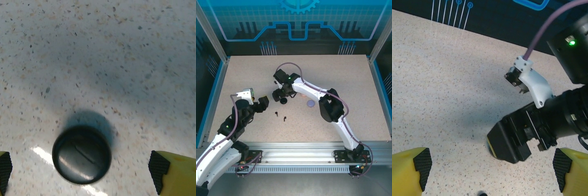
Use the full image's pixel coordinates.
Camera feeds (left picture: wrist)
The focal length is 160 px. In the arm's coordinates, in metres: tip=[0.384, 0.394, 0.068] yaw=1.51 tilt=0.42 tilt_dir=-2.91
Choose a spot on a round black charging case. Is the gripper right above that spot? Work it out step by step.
Round black charging case: pixel (82, 154)
Going straight down, the gripper lands at: (84, 142)
Offset right in the image ~ -0.002 m
Offset up in the image ~ -0.010 m
Image right, in the arm's axes = (cos(yaw), sin(yaw)) = (cos(1.51), sin(1.51)) = (0.061, 0.998)
Image up, in the arm's axes = (-sin(yaw), cos(yaw)) = (-0.998, 0.061)
Move = offset right * image right + offset up * image up = -0.002 * (0.061, 0.998) + (-0.010) * (-0.998, 0.061) = (0.010, -0.003) m
Target = tip + move = (0.384, 0.394) + (0.010, -0.003) = (0.394, 0.391) m
Length of the move = sqrt(0.010**2 + (-0.003)**2) = 0.010 m
Lined up (within 0.02 m)? 0.010 < 0.02, so yes
